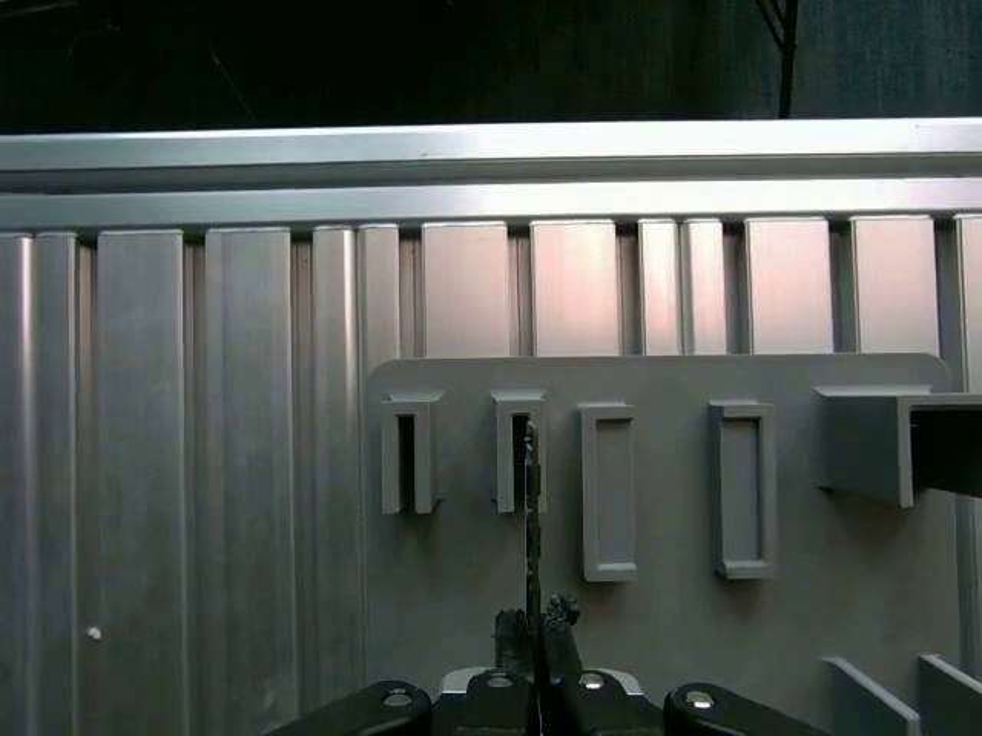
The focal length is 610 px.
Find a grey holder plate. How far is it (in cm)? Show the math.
Location: (708, 555)
Endpoints: (366, 530), (953, 542)
Size in pixels = sqrt((953 - 366)**2 + (542 - 530)**2) = 587 px
Actual size ~ 20.9 cm
Depth = focal length * actual size / size in pixels = 610 * 20.9 / 587 = 21.7 cm
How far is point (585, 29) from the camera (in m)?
1.068
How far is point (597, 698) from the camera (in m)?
0.103
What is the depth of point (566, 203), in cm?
22.1
